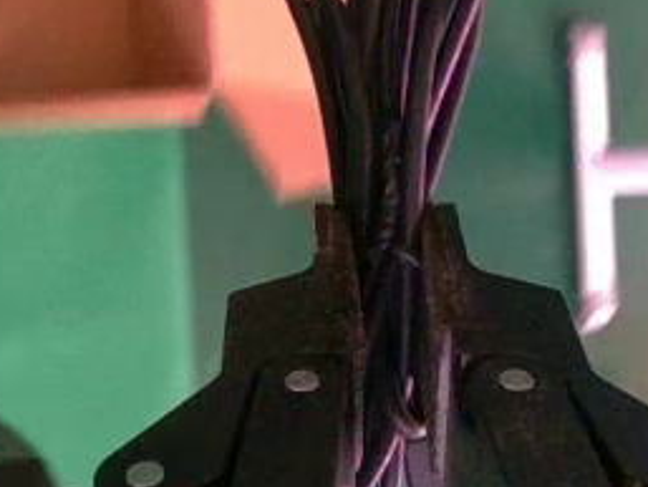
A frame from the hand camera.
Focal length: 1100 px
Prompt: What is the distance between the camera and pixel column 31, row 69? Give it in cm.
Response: Around 43.4 cm.

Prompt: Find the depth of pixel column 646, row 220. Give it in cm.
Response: Estimated at 169.4 cm.

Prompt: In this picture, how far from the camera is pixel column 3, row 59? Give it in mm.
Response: Somewhere near 427 mm.

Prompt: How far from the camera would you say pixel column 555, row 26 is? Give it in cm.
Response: It's 148.4 cm away.

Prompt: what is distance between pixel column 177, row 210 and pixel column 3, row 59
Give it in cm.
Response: Around 9.7 cm, point to point.

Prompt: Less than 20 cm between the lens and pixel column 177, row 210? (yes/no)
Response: No.

